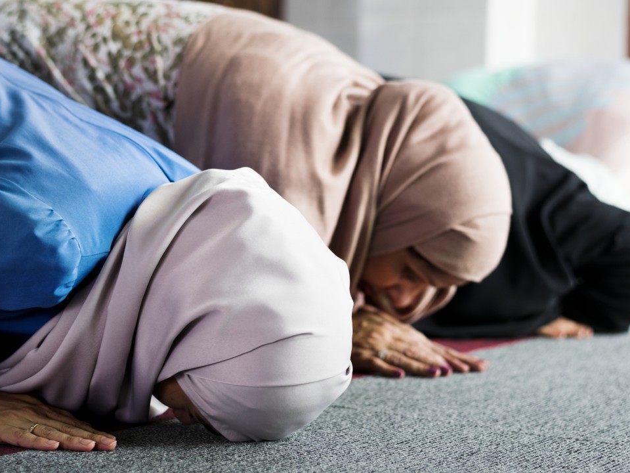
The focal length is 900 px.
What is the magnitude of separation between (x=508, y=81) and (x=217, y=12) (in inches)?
68.0

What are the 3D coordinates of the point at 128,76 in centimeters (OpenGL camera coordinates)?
(-35, 30, -168)

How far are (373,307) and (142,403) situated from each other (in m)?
0.69

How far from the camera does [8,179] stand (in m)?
1.00

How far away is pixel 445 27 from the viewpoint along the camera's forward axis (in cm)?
389

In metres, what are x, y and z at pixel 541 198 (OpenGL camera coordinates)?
(0.50, 0.08, -1.96)

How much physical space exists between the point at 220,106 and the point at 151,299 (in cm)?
62

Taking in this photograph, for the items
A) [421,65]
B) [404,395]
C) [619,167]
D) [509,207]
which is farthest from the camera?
[421,65]

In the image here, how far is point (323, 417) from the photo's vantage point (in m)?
1.19

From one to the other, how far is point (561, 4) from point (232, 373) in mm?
3926

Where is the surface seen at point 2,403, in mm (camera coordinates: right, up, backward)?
(-368, -196, -1065)

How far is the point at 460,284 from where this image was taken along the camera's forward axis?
1.62 m

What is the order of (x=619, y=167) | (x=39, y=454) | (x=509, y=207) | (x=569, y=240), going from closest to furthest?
1. (x=39, y=454)
2. (x=509, y=207)
3. (x=569, y=240)
4. (x=619, y=167)

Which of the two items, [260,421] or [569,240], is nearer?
[260,421]

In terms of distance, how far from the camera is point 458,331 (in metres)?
1.89

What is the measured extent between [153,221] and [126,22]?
82 centimetres

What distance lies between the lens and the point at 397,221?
157 cm

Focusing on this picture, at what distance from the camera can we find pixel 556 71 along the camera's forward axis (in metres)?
3.24

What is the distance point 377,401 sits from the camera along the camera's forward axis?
50.6 inches

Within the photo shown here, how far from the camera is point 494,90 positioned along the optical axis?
3250mm

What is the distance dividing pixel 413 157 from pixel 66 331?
711 mm

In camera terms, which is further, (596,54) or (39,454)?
(596,54)

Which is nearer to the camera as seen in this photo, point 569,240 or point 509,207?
point 509,207
